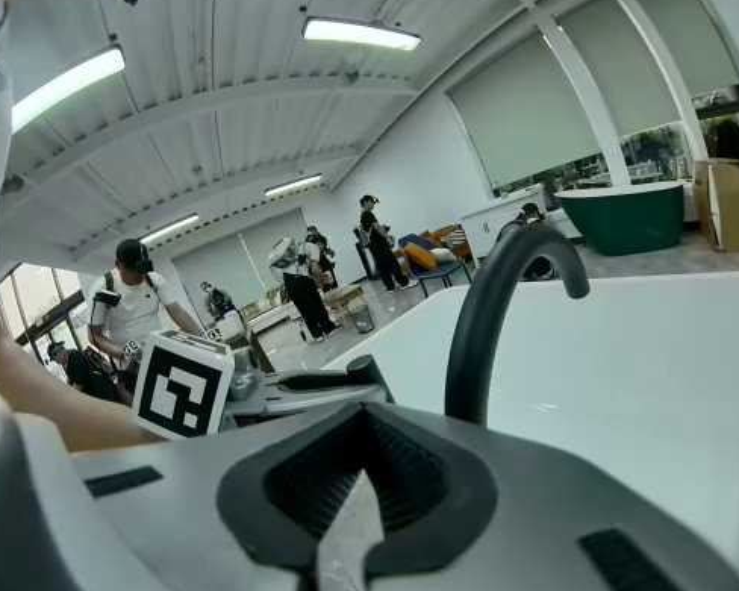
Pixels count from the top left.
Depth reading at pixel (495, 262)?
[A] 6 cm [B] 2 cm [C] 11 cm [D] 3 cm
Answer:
[C] 11 cm
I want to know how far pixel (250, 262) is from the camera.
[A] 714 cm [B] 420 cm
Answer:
[B] 420 cm
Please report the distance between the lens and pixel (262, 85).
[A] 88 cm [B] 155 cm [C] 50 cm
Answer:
[B] 155 cm
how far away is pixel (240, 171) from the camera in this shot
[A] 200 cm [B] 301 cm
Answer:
[B] 301 cm
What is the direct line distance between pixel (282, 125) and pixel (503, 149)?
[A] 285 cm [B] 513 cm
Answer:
[A] 285 cm
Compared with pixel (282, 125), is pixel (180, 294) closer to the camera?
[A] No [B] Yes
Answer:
[A] No
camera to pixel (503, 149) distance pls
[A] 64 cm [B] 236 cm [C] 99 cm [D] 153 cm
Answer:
[B] 236 cm
